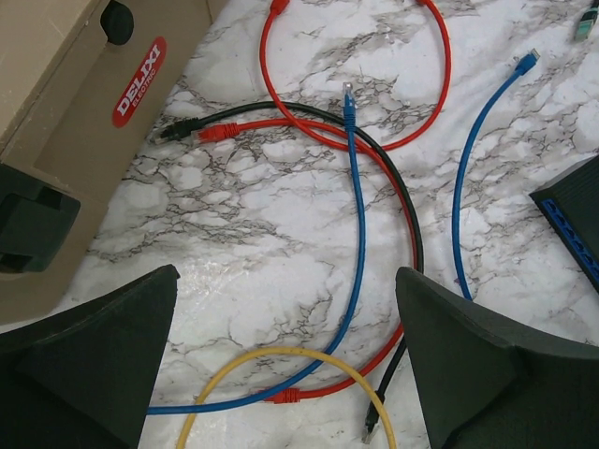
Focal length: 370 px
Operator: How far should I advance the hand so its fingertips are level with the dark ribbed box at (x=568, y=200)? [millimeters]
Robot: In the gripper's forward direction, the gap from the tips to the dark ribbed box at (x=568, y=200) measures 152mm.
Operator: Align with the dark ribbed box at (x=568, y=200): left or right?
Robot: The dark ribbed box at (x=568, y=200) lies to the gripper's right.
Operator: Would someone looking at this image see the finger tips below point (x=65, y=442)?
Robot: No.
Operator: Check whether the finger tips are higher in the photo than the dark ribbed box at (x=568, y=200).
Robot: No.
